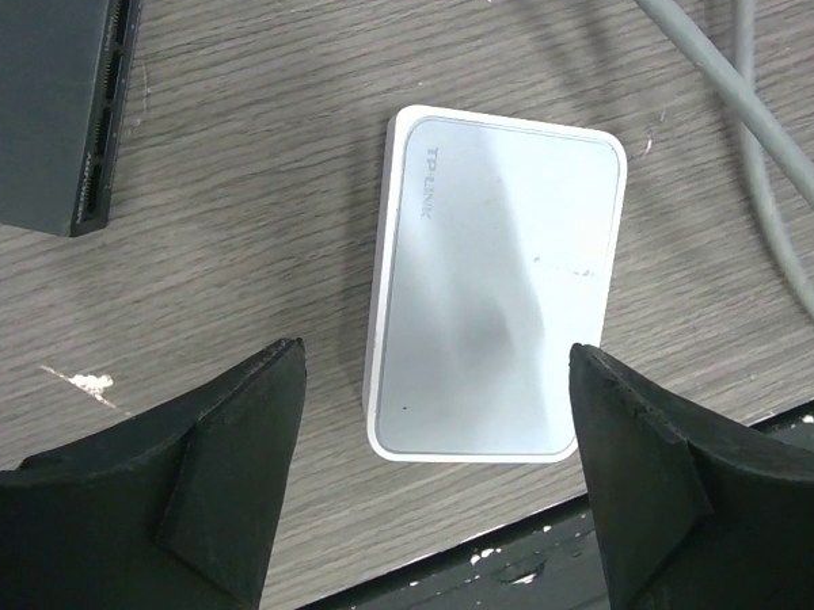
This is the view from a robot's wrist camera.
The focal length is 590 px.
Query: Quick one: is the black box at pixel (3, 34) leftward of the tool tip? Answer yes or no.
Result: yes
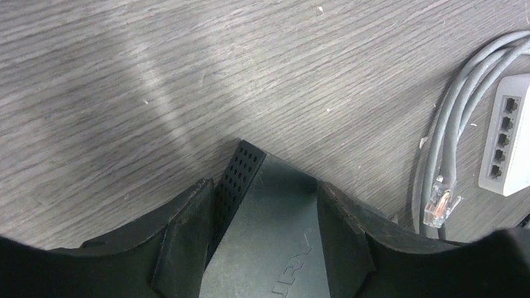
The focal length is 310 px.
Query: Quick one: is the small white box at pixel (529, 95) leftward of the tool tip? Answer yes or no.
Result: no
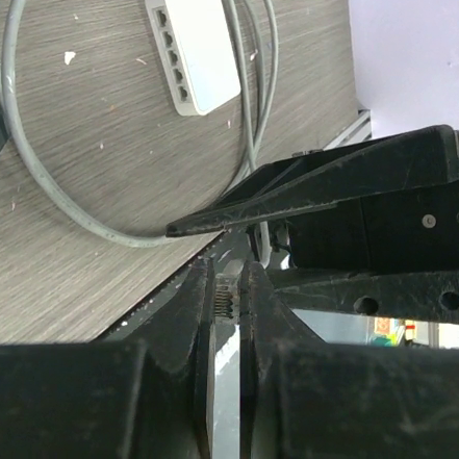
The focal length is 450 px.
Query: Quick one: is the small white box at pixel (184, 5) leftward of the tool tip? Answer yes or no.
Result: yes
